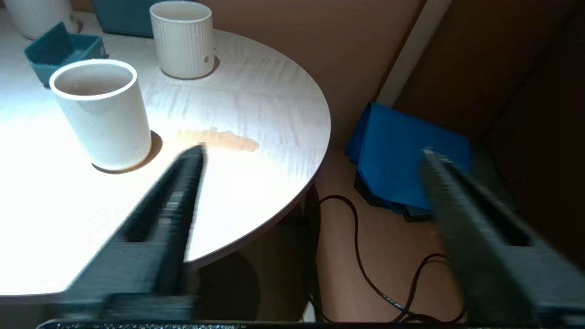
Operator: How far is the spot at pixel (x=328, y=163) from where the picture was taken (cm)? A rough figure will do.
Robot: 84 cm.
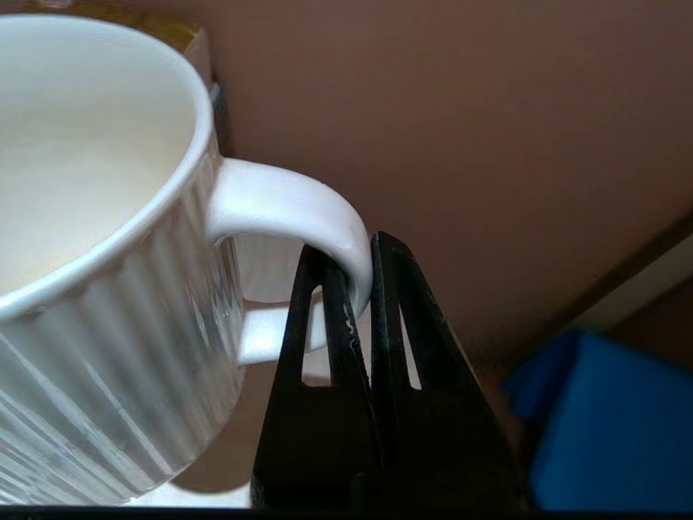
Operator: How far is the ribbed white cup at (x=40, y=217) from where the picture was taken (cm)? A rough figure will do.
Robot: 13 cm.
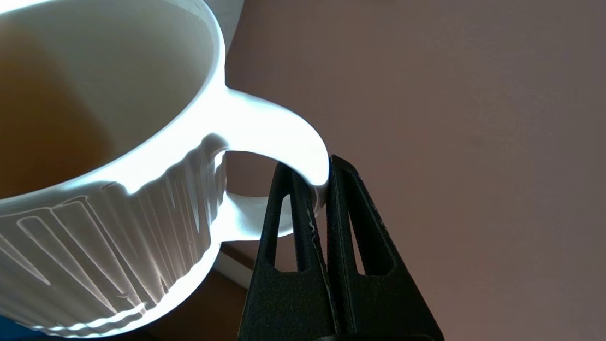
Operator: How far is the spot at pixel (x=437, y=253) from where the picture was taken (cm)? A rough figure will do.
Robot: 54 cm.
